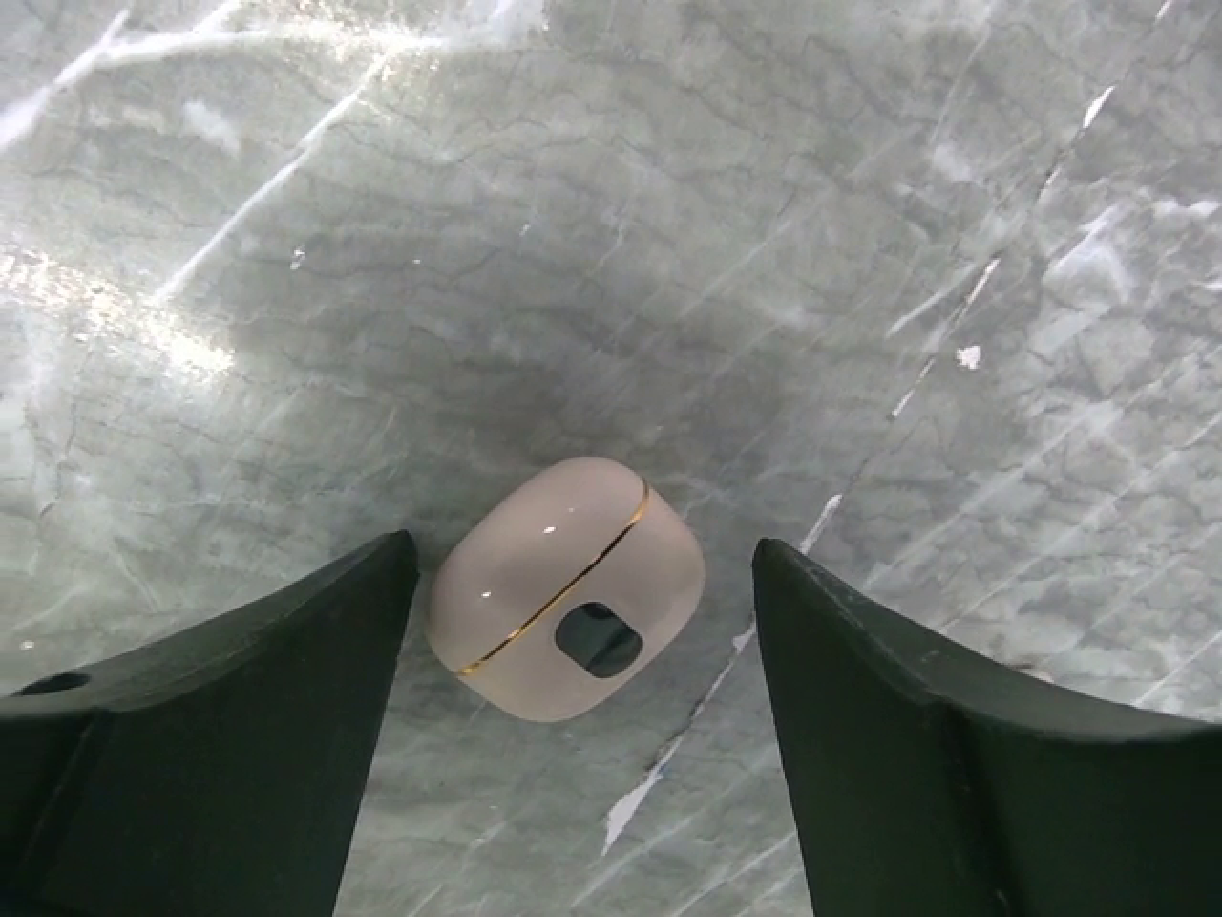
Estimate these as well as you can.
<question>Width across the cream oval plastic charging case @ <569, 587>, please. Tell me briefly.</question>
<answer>It's about 5.2 cm across.</answer>
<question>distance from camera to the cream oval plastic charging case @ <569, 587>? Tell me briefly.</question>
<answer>I'd say 13.9 cm.</answer>
